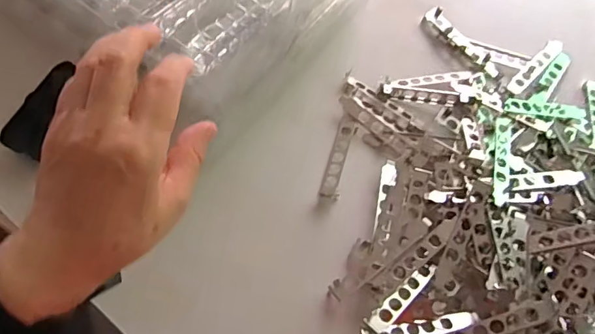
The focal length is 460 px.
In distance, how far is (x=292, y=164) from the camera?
0.508m

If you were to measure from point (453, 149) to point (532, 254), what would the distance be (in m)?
0.135

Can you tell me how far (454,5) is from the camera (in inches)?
25.30

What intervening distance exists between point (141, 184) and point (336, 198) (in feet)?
0.868

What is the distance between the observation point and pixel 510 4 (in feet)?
2.156

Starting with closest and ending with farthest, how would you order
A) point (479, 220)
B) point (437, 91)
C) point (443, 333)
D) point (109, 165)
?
point (109, 165)
point (443, 333)
point (479, 220)
point (437, 91)

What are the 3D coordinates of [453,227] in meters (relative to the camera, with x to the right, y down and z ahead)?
(0.157, 0.061, 0.466)

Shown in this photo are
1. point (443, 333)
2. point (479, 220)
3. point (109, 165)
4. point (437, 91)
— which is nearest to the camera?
point (109, 165)

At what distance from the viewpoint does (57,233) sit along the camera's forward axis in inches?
10.51

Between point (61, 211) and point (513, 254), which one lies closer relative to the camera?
point (61, 211)

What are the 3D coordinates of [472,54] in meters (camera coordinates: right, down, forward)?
(0.221, -0.143, 0.589)

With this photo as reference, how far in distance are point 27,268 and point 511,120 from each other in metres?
0.490

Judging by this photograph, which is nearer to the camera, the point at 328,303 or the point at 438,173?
the point at 328,303

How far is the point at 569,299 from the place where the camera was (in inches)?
17.15

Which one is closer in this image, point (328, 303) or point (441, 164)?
point (328, 303)

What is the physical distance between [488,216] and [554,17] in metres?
0.360

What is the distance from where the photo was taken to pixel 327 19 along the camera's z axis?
56.1 cm

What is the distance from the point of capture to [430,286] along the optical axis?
1.482 ft

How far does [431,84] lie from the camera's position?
1.826 ft

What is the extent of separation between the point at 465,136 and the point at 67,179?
41.0 centimetres

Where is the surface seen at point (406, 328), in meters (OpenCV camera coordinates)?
(0.103, 0.153, 0.439)

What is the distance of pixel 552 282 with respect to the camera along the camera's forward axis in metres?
0.444

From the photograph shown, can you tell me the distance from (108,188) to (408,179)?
12.73 inches
